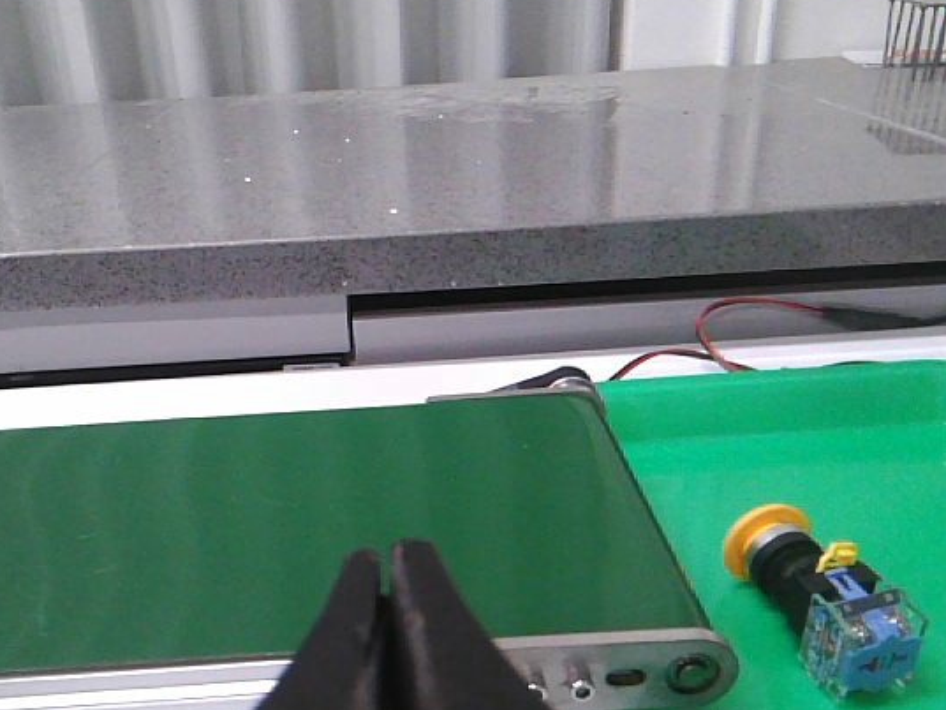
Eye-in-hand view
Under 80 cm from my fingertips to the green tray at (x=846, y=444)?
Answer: Yep
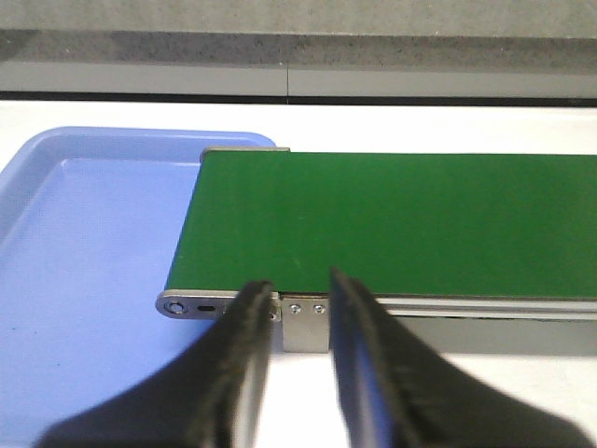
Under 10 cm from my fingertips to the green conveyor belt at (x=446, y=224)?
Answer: Nope
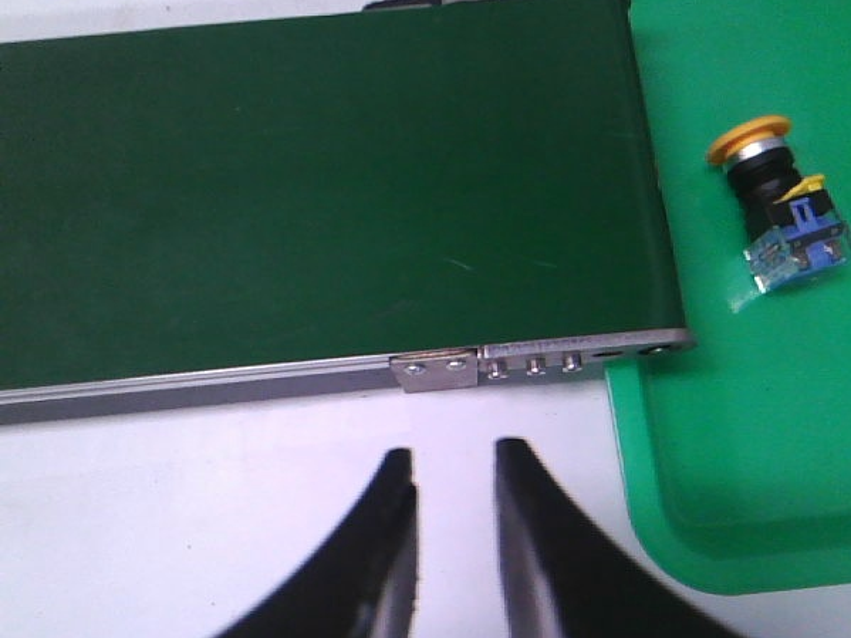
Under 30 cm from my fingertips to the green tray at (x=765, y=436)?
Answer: Yep
